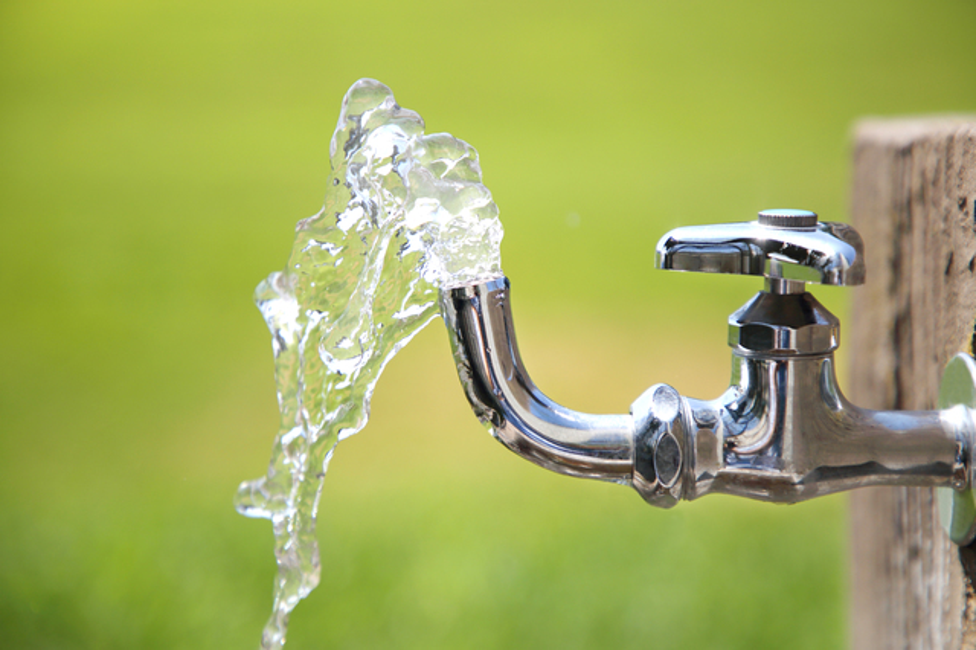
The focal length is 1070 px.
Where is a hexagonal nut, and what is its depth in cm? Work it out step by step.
Location: (659, 446)
Edge pixels: (658, 385), (659, 507)
Size in pixels = √((659 - 658)² + (507 - 385)²) = 122 px
True size ≈ 3.0 cm
Depth = focal length × true size / size in pixels = 1070 × 3.0 / 122 = 26.3 cm
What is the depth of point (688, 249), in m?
0.263
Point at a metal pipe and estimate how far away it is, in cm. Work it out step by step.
Location: (522, 397)
Edge pixels: (441, 292), (626, 482)
Size in pixels = √((626 - 441)² + (482 - 292)²) = 265 px
True size ≈ 6.7 cm
Depth = focal length × true size / size in pixels = 1070 × 6.7 / 265 = 27.1 cm
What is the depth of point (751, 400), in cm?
27.8
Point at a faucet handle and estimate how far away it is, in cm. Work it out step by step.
Location: (769, 249)
Edge pixels: (658, 246), (863, 252)
Size in pixels = √((863 - 658)² + (252 - 246)²) = 205 px
True size ≈ 5.0 cm
Depth = focal length × true size / size in pixels = 1070 × 5.0 / 205 = 26.1 cm
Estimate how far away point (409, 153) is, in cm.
27.4
